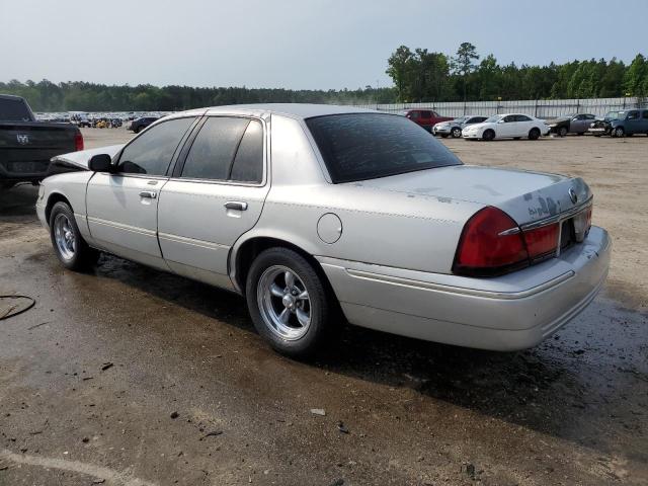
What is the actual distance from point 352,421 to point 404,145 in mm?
1935

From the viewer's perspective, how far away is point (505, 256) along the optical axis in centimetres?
262

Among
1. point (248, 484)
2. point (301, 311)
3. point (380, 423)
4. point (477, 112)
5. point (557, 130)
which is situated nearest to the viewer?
point (248, 484)

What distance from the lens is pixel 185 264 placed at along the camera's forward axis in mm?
3963

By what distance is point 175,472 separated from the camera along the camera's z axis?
94.6 inches

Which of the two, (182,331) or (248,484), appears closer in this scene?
(248,484)

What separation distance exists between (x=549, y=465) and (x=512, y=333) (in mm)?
592

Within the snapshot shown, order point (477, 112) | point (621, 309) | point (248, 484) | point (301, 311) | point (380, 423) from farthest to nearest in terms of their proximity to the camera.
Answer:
point (477, 112) → point (621, 309) → point (301, 311) → point (380, 423) → point (248, 484)

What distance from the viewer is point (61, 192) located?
521 cm

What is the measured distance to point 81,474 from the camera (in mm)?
2391

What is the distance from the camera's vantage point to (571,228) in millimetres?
3178

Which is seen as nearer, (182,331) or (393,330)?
(393,330)

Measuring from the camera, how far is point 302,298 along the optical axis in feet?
11.0

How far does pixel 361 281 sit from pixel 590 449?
134cm

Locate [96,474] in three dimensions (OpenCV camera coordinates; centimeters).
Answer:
(-100, 102, 239)

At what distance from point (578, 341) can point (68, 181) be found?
4.57 metres

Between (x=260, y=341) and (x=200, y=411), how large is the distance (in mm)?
926

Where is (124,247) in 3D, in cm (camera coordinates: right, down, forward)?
(-167, 4, 452)

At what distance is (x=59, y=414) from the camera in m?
2.86

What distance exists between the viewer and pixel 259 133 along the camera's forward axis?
3590mm

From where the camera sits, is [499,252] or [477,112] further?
[477,112]

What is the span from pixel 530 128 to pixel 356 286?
2956cm

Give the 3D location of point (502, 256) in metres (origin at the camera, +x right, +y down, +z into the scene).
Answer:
(0.86, 0.07, 2.62)
